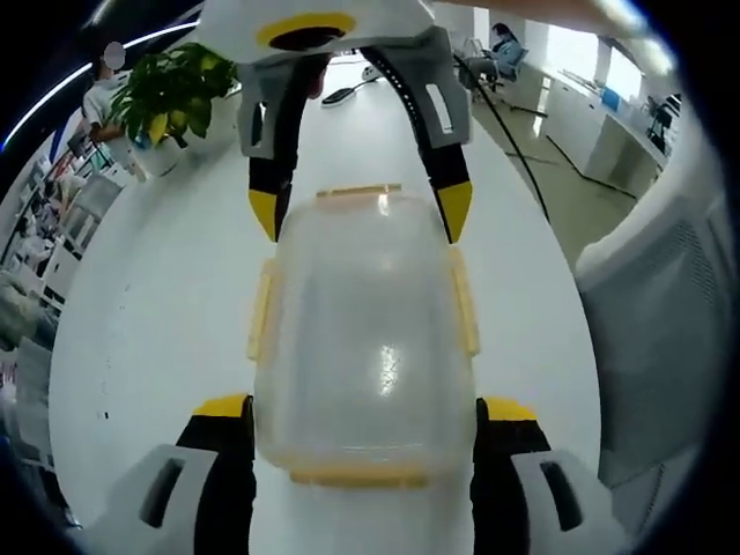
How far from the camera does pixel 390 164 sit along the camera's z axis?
0.300m

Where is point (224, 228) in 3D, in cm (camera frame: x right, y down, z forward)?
(-18.7, -7.5, 27.7)

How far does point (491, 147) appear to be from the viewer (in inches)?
12.32

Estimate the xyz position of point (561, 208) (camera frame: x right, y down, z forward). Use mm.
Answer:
(1307, -517, 1194)

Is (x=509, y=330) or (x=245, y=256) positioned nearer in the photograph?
(x=509, y=330)

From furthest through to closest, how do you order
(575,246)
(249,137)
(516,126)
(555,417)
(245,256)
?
(516,126), (575,246), (245,256), (555,417), (249,137)

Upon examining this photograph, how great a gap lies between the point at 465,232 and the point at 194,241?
1.125ft

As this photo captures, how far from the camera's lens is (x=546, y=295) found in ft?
0.617

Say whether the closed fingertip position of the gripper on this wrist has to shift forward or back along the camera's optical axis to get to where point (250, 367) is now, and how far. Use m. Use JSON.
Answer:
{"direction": "forward", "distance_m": 0.063}

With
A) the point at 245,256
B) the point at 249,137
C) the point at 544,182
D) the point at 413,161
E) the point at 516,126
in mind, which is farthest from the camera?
the point at 516,126

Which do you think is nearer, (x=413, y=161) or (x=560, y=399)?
(x=560, y=399)

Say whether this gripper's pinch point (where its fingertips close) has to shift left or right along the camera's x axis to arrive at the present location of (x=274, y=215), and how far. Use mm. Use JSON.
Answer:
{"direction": "left", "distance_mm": 57}

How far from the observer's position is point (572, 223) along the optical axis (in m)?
1.129

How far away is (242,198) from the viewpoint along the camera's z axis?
0.305m

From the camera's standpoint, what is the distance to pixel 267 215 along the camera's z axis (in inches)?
5.71

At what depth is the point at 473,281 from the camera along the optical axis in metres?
0.205

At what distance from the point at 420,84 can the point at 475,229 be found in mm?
178

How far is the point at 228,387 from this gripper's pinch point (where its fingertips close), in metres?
0.137

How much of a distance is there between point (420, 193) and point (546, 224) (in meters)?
0.160

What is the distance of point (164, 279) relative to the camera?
251mm

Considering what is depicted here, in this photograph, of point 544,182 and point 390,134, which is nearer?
point 390,134

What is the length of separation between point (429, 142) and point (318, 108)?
0.518 m

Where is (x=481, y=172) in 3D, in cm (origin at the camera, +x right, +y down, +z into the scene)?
(15.5, -15.2, 27.9)

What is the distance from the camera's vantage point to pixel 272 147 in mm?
111

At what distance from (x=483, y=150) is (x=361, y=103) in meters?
0.313

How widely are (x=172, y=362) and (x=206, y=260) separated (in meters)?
0.130

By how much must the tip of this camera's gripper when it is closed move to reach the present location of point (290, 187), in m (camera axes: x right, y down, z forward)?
(-0.045, -0.112, 0.016)
